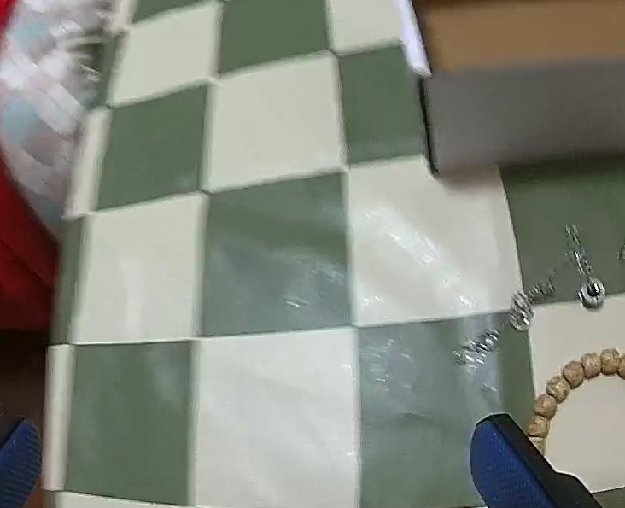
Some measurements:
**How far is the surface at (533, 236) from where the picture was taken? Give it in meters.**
0.21 m

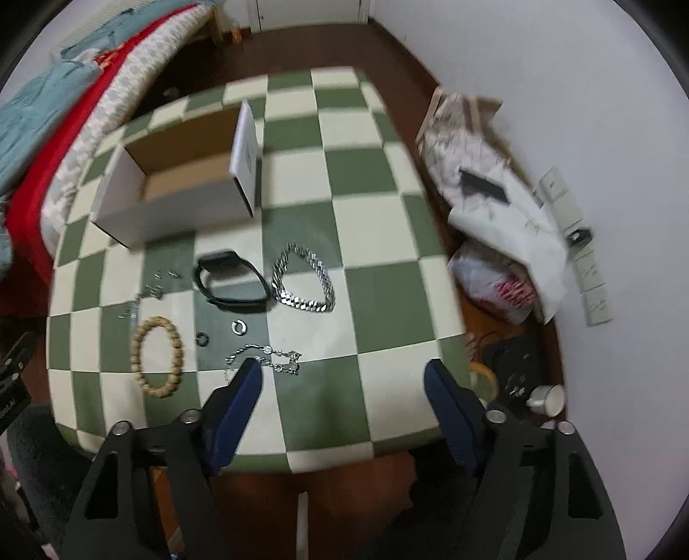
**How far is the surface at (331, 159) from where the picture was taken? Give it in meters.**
0.27 m

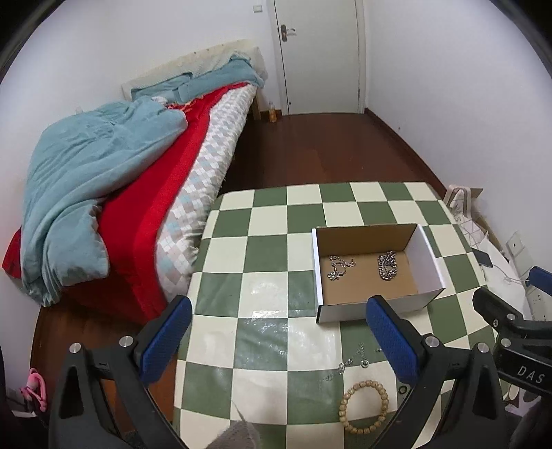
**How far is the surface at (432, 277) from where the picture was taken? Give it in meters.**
0.23 m

